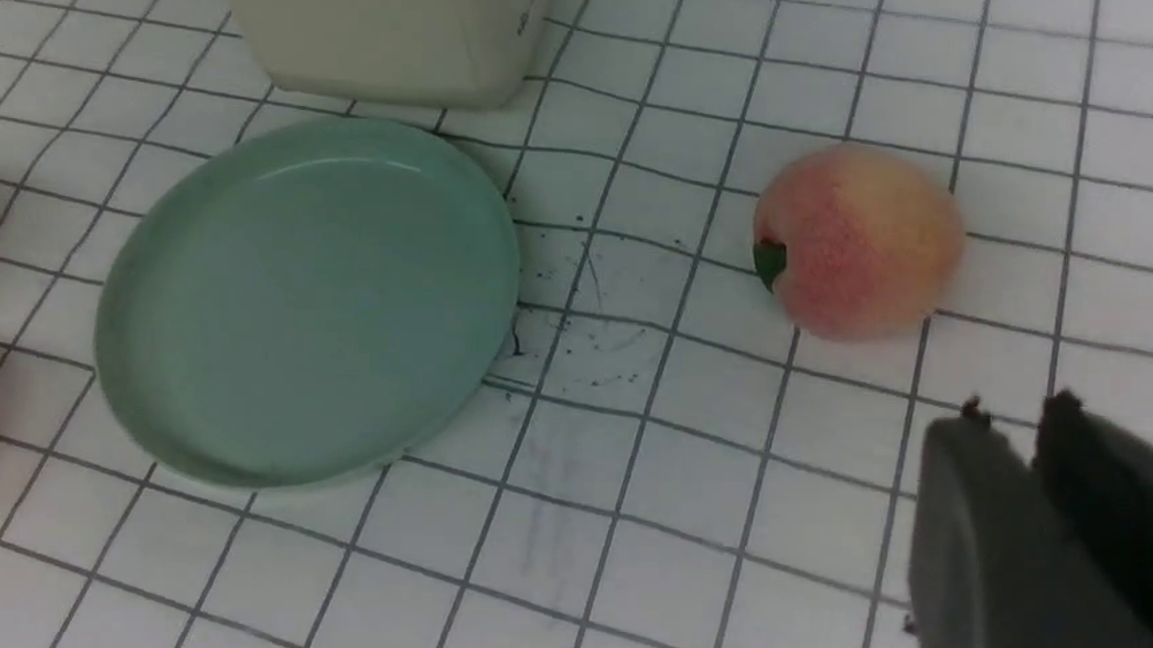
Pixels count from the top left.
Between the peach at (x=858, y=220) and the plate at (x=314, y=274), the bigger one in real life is the plate.
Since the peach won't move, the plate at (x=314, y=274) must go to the right in the image to meet it.
